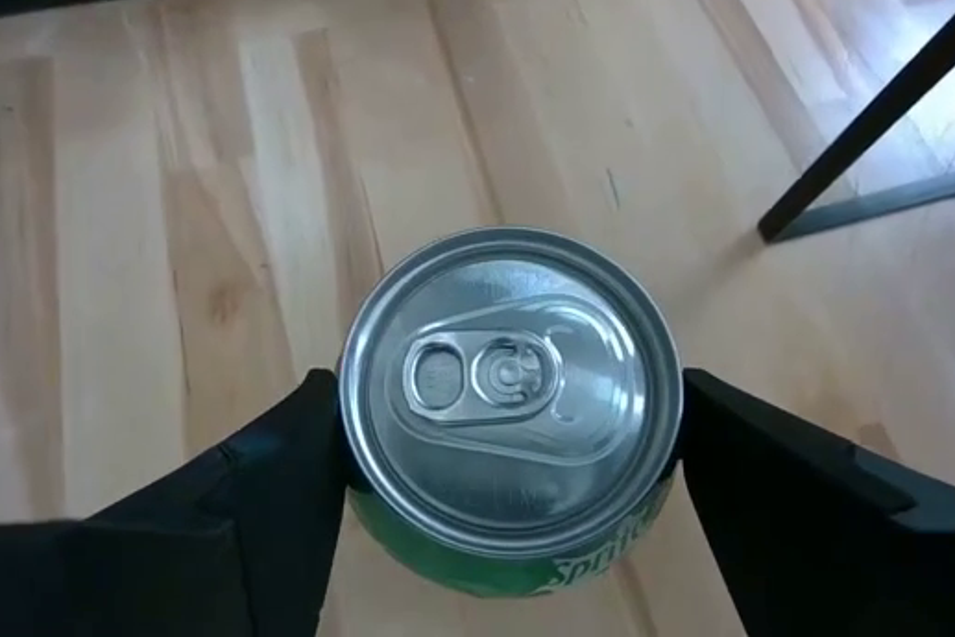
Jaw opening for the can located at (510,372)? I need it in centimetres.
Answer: My estimate is 5.2 centimetres.
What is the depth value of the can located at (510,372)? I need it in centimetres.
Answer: Its depth is about 9.5 centimetres.
